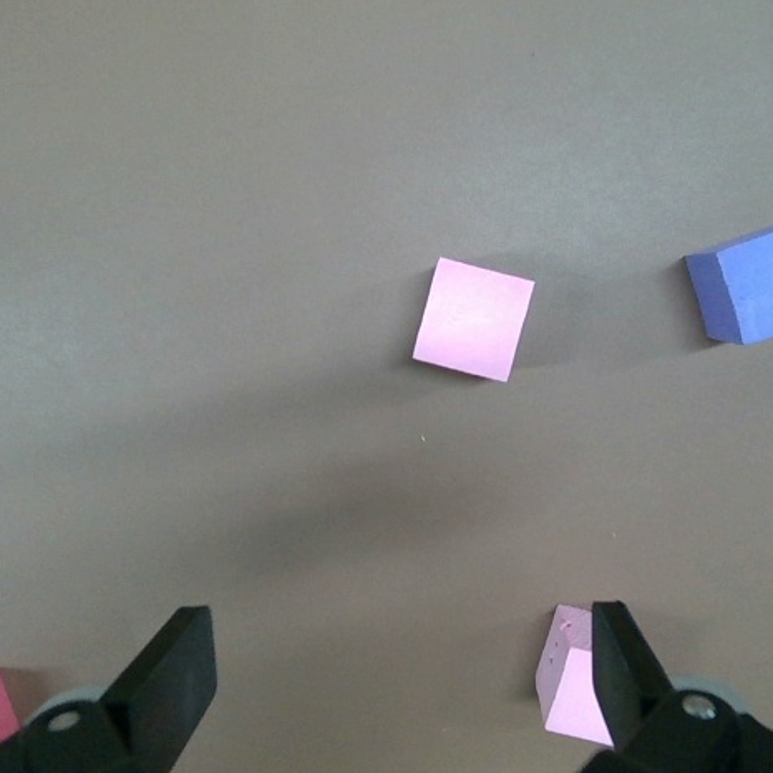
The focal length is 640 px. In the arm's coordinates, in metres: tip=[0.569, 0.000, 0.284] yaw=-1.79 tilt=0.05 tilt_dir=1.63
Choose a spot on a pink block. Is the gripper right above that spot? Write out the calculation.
Pink block: pixel (478, 307)
Spot straight below the gripper: (448, 408)
Gap right in the image ≈ 0.021 m
Gap up in the image ≈ 0.071 m
Image right, in the arm's axes = (cos(yaw), sin(yaw)) = (cos(-1.79), sin(-1.79)) = (-0.217, -0.976)
Image up, in the arm's axes = (-sin(yaw), cos(yaw)) = (0.976, -0.217)
Move = gap right × image right + gap up × image up = 0.021 × (-0.217, -0.976) + 0.071 × (0.976, -0.217) = (0.065, -0.036) m
New position = tip + move = (0.569, 0.000) + (0.065, -0.036) = (0.634, -0.036) m
Distance to move = √(0.065² + (-0.036)²) = 0.074 m
Lined up (within 0.02 m)? 0.074 ≥ 0.02, so no
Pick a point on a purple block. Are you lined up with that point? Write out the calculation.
Purple block: pixel (762, 284)
Spot straight below the gripper: (448, 408)
Gap right in the image ≈ 0.187 m
Gap up in the image ≈ 0.083 m
Image right, in the arm's axes = (cos(yaw), sin(yaw)) = (cos(-1.79), sin(-1.79)) = (-0.217, -0.976)
Image up, in the arm's axes = (-sin(yaw), cos(yaw)) = (0.976, -0.217)
Move = gap right × image right + gap up × image up = 0.187 × (-0.217, -0.976) + 0.083 × (0.976, -0.217) = (0.040, -0.201) m
New position = tip + move = (0.569, 0.000) + (0.040, -0.201) = (0.609, -0.201) m
Distance to move = √(0.040² + (-0.201)²) = 0.205 m
Lined up (within 0.02 m)? 0.205 ≥ 0.02, so no
